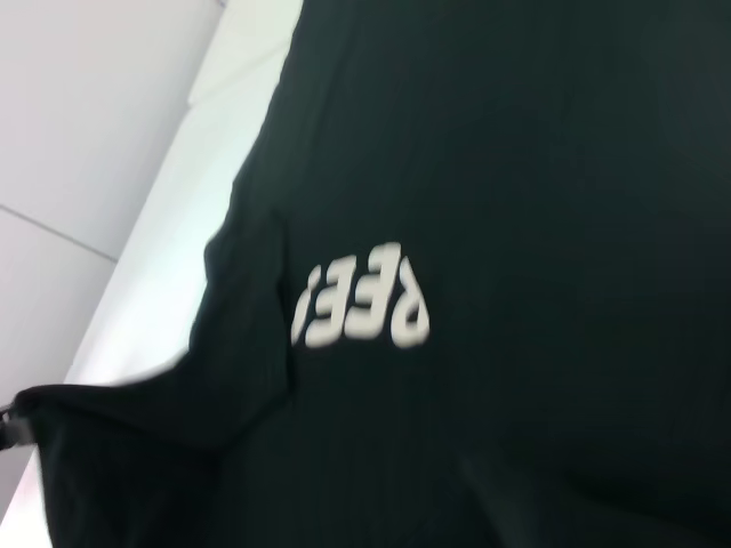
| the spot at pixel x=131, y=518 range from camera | 0.417m. |
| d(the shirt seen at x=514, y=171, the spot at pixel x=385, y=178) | 0.115m. |
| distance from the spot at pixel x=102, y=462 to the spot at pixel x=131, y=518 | 0.039m. |
